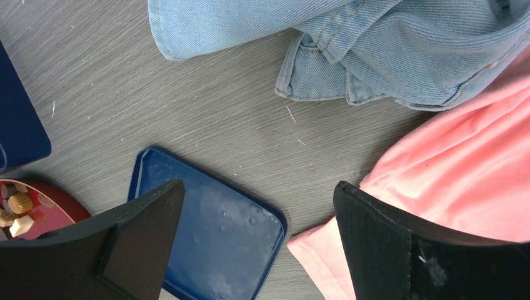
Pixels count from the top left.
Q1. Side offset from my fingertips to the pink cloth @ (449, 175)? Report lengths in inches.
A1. 5.7 inches right.

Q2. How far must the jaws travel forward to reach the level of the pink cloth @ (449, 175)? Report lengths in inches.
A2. 1.3 inches.

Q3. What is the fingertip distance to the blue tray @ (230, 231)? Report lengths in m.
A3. 0.166 meters.

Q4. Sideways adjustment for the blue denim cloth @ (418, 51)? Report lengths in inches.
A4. 3.2 inches right.

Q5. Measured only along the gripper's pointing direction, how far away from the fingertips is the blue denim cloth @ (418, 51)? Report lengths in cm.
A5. 4.3 centimeters.

